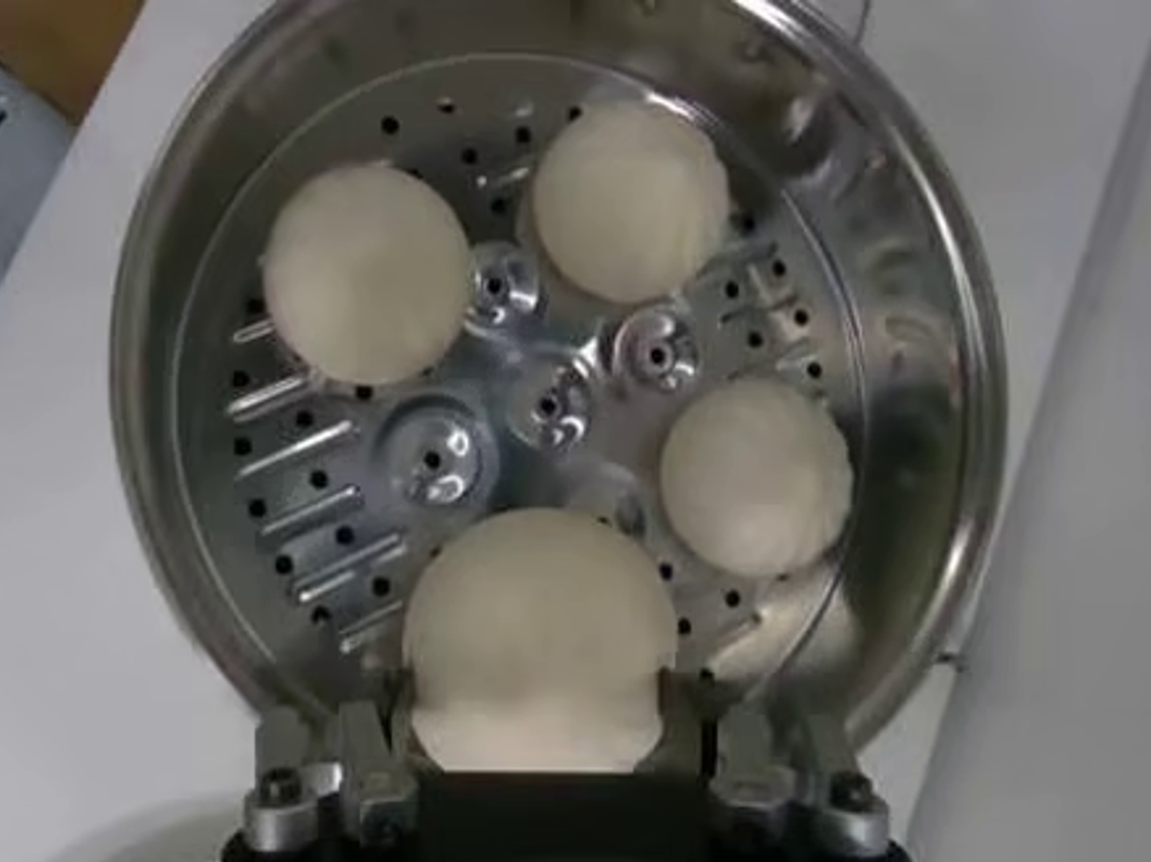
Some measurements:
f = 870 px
The camera's distance to the others at pixel (x=366, y=256) comes out to 11.4 inches.
The physical width of the others at pixel (x=366, y=256) comes out to 2.8 inches.
